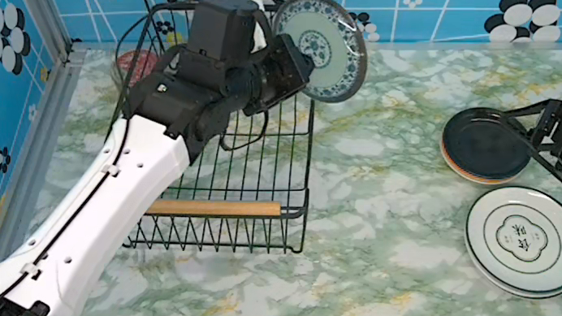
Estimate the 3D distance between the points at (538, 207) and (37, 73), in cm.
96.3
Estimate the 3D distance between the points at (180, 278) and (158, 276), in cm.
3.4
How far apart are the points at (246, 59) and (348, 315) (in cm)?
46.5
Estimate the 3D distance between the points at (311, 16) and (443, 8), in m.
0.499
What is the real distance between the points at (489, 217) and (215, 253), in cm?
43.5
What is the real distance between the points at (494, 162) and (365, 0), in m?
0.408
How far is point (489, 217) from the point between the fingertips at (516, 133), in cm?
18.5
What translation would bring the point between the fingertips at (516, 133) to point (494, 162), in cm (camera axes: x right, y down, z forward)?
2.4, 6.0, 18.2
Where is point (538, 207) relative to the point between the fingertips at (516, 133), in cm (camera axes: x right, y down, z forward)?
7.8, 12.5, 12.5
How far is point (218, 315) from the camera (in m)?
0.885
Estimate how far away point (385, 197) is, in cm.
100.9
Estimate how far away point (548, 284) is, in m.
0.867
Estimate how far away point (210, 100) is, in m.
0.556
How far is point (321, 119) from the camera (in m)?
1.108
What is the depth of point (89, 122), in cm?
110.9
